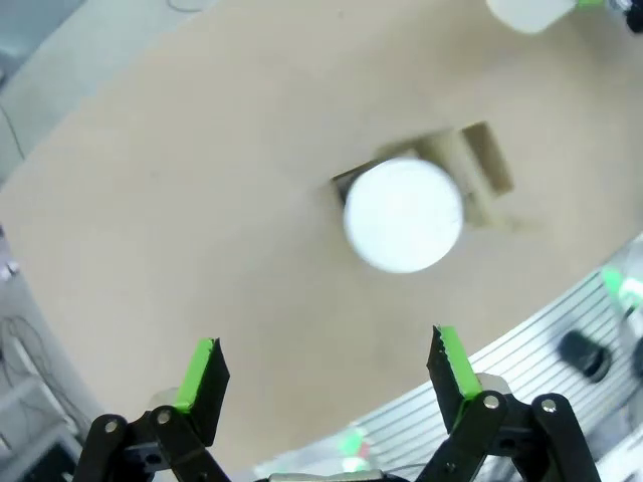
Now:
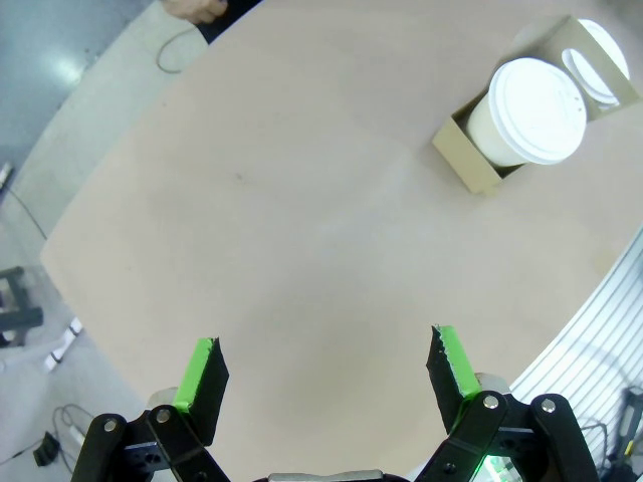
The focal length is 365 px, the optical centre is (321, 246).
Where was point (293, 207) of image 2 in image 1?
[197, 213]
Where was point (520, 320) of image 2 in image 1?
[386, 363]
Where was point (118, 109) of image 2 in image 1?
[112, 41]
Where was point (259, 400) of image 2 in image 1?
[147, 367]
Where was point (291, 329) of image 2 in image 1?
[179, 317]
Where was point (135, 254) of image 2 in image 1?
[66, 221]
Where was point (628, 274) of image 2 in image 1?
[537, 338]
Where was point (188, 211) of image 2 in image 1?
[112, 195]
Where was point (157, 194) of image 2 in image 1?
[90, 173]
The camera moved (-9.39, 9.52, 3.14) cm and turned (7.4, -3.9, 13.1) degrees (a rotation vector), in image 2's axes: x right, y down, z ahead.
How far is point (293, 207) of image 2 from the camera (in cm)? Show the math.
In image 1: (197, 213)
Lens distortion: small
With the camera's turn undone = (197, 213) rotated by (-7.4, 3.9, -13.1) degrees = (225, 286)
Disparity in y = 286 - 207 = 79 px
Pixels from centre = 286 - 246 = 40 px
Depth = (focal length · move down - pixels from centre · move ahead) / disparity = (365 · 9.52 - 40 · 3.14) / 79 = (3474.8 - 125.6) / 79 = 3349.2 / 79 = 42.4 cm
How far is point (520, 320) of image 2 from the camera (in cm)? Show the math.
In image 1: (386, 363)
Lens distortion: too large to triangulate
Depth ≈ 41.2 cm
